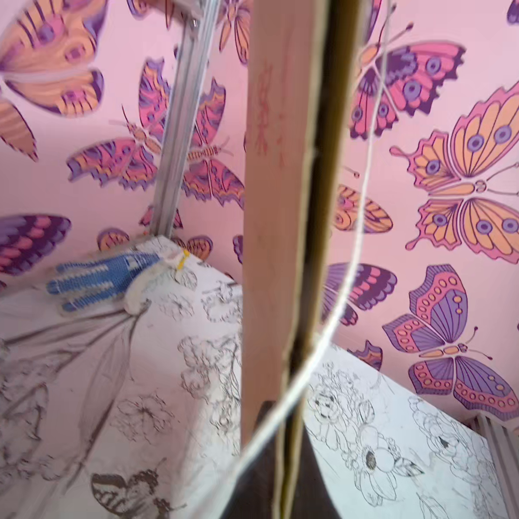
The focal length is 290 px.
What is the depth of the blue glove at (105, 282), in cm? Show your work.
True size: about 6.5 cm
Opposite edges: (100, 260), (109, 299)
Size in the image = sqrt((109 - 100)^2 + (299 - 260)^2) = 40 px
Depth = focal length * true size / size in the image = 290 * 6.5 / 40 = 47.1 cm
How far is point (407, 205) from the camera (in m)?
0.472
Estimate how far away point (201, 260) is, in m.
0.607
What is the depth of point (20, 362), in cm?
32.2
